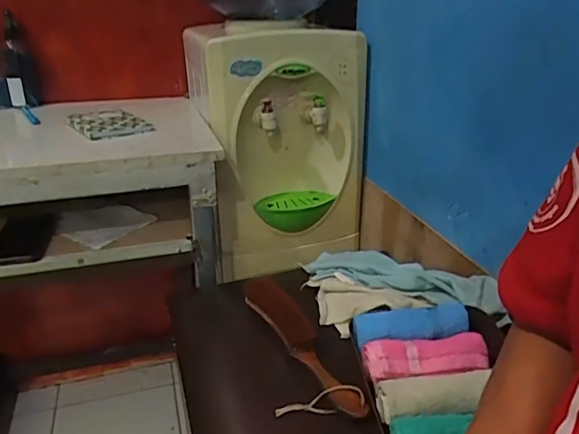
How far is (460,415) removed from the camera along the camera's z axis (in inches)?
20.04

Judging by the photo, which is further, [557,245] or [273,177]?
[273,177]

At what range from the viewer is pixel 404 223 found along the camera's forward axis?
36.10 inches

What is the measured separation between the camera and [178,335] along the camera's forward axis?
76.4cm

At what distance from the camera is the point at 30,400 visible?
1358 mm

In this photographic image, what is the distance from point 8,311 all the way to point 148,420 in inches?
17.59

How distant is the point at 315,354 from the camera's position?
62.9 centimetres

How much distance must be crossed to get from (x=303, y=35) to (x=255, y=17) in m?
0.099

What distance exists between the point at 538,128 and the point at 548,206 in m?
0.319

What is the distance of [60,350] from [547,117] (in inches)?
52.64

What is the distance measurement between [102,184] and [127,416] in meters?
0.801

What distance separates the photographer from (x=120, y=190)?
2.529ft

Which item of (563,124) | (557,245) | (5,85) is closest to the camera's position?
(557,245)

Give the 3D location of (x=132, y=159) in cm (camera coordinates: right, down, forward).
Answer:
(-23.6, -8.6, 75.3)

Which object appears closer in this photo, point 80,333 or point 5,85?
point 5,85

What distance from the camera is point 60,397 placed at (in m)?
1.357

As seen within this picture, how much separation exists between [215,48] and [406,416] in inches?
25.46

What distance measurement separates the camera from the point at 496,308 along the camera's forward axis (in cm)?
66.4

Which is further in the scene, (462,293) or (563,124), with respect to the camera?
(462,293)

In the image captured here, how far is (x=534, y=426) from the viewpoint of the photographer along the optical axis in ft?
1.081

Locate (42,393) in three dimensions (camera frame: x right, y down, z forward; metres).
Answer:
(-0.672, 0.481, 1.367)

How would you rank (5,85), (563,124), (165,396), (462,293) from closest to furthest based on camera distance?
1. (563,124)
2. (462,293)
3. (5,85)
4. (165,396)

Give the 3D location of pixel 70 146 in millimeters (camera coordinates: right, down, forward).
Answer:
(-396, -128, 908)
